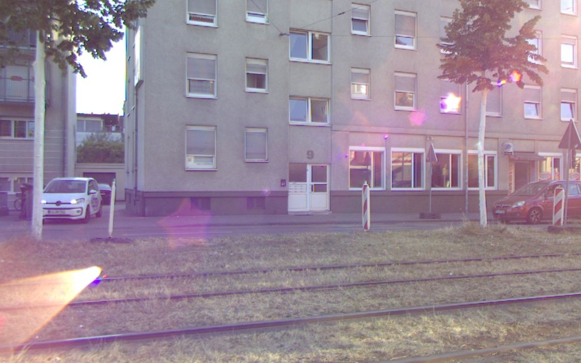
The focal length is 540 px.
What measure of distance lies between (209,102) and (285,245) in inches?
473

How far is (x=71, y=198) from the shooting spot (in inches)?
702

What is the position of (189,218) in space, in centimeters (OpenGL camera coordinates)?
(-339, -117, -1830)

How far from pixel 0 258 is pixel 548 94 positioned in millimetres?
26763

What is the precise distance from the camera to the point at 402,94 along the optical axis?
85.0 feet

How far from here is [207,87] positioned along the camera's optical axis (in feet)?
70.1

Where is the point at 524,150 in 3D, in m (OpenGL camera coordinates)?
(11.71, 1.50, -26.89)

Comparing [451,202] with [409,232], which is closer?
[409,232]

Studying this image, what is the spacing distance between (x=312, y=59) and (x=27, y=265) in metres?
16.7

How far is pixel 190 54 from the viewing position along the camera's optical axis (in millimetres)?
20997

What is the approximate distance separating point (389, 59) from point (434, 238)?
1424 centimetres

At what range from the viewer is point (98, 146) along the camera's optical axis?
2062 inches

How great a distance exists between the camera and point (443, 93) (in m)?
25.5

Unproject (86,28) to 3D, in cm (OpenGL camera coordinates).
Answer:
(-359, 259, -958)

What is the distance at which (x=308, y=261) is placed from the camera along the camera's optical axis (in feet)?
29.6

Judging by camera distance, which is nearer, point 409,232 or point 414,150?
point 409,232

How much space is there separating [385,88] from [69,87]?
2334 centimetres

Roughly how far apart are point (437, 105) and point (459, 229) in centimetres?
1361

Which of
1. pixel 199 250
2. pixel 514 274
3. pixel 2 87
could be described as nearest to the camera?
pixel 514 274

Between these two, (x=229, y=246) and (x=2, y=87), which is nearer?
(x=229, y=246)

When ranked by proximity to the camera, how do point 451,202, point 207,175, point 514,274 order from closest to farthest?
point 514,274 < point 207,175 < point 451,202

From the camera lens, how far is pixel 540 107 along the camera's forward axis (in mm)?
27543

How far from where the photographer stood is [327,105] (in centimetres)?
2327
